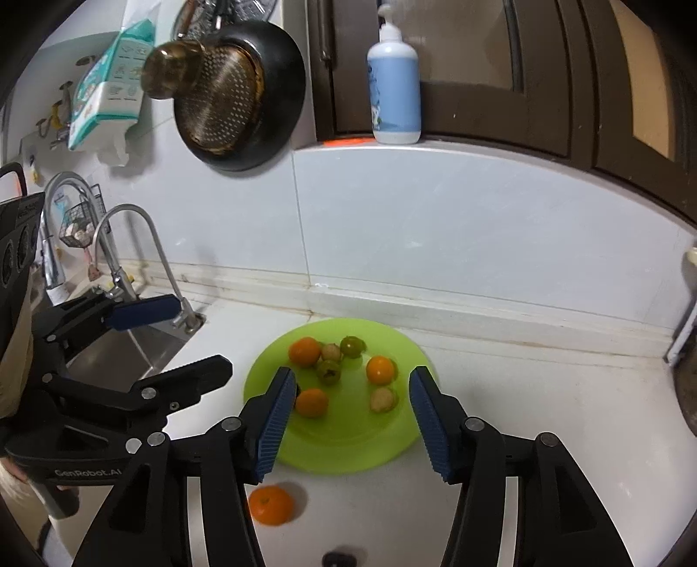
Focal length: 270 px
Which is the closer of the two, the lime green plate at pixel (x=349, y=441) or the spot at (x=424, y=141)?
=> lime green plate at pixel (x=349, y=441)
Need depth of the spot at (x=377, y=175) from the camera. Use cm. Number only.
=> 28
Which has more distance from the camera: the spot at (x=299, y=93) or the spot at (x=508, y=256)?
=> spot at (x=508, y=256)
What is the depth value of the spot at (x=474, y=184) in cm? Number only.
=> 26
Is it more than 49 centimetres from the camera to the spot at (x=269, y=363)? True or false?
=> false
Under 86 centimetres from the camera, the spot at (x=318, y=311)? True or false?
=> true
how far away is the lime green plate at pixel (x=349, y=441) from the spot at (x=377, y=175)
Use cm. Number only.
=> 29
